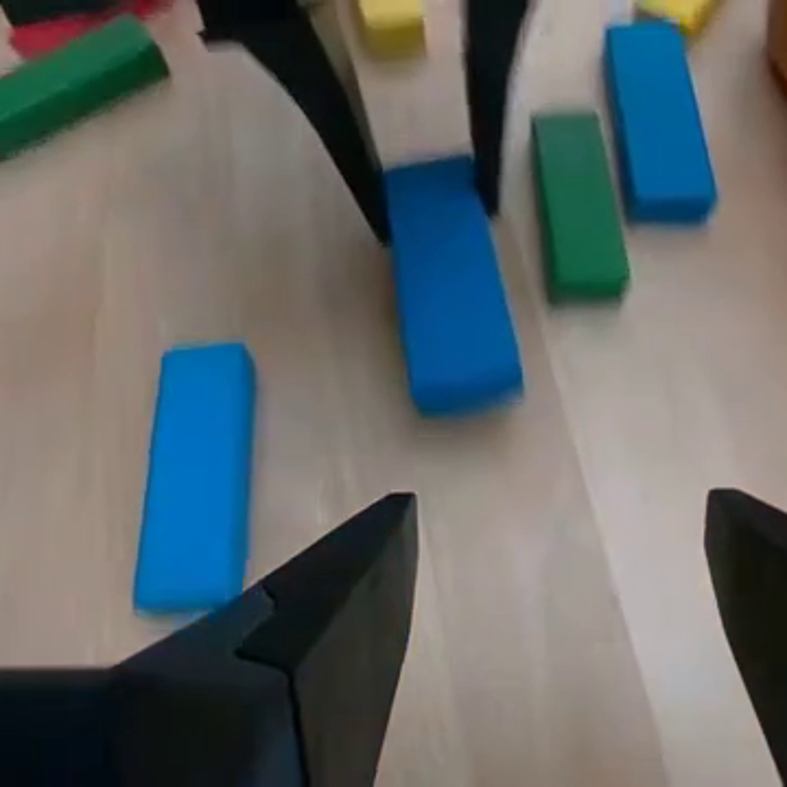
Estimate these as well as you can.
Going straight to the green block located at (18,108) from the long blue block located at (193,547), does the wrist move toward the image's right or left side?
Left
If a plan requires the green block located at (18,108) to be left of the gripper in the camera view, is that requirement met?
Yes
